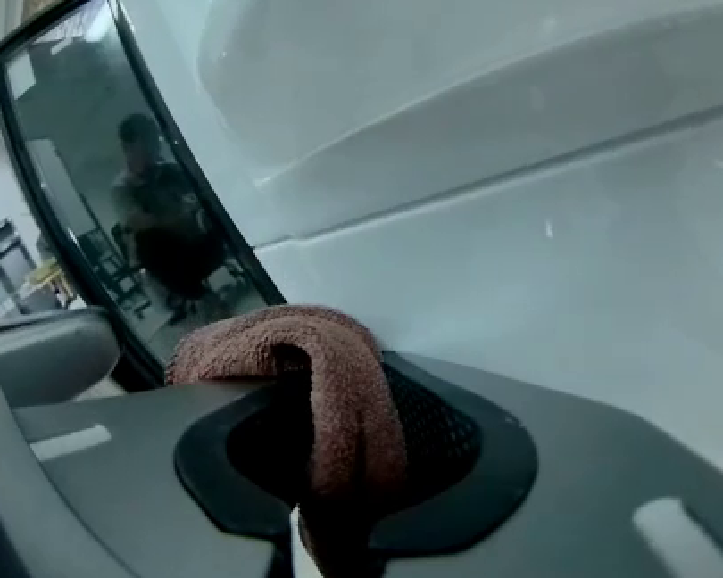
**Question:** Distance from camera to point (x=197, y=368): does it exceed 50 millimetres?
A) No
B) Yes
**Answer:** B

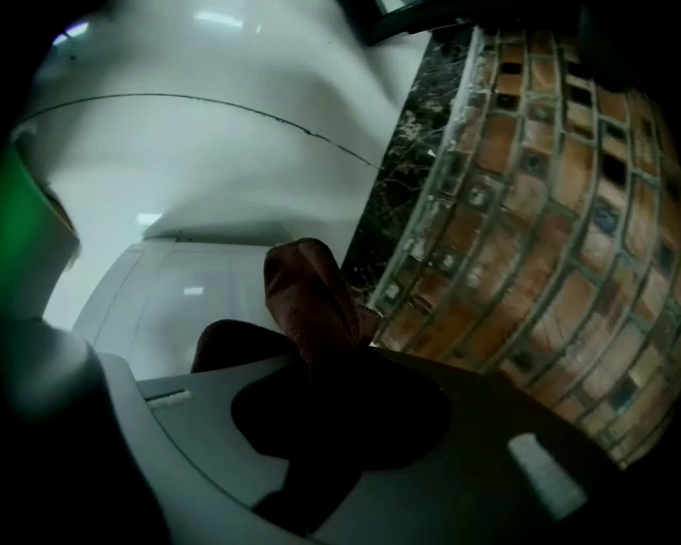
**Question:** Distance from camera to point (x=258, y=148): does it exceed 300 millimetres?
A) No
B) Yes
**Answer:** A

